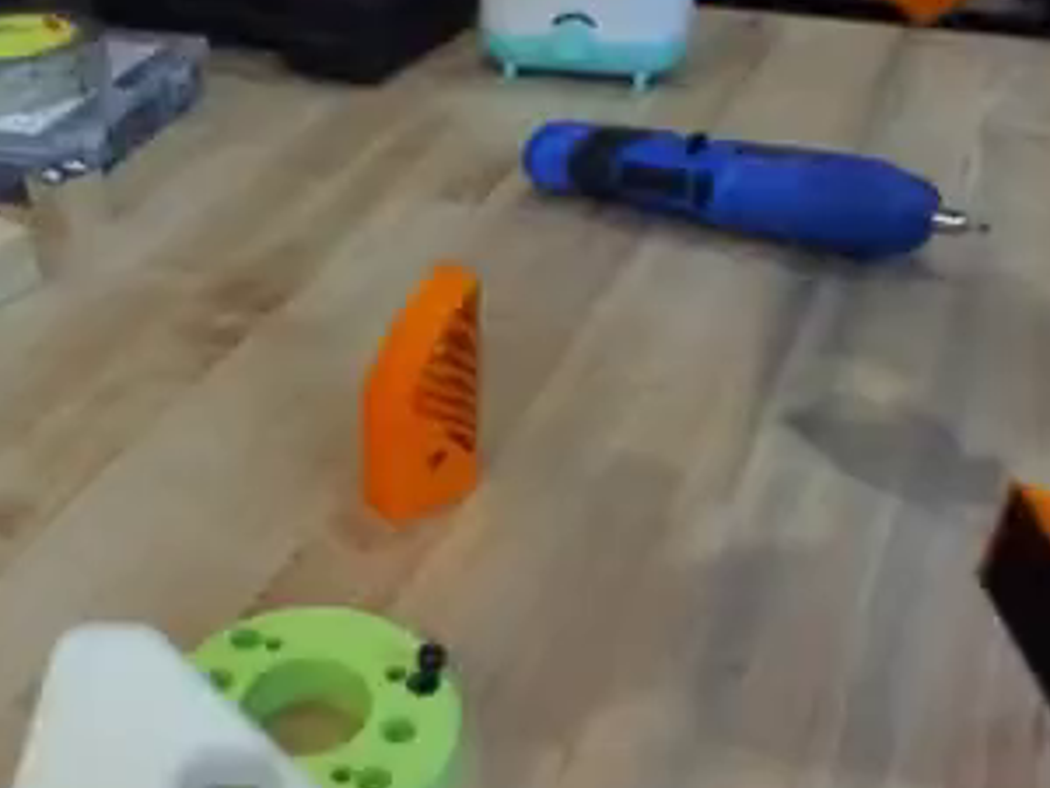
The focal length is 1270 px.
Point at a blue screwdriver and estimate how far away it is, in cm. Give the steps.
Location: (831, 201)
Opposite edges: (533, 136), (964, 231)
Size in the image = √((964 - 533)² + (231 - 136)²) = 441 px
Actual size ≈ 21.9 cm
Depth = focal length × actual size / size in the image = 1270 × 21.9 / 441 = 63.1 cm
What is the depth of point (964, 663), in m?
0.398
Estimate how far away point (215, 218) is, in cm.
67.3
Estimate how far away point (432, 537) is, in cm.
45.6
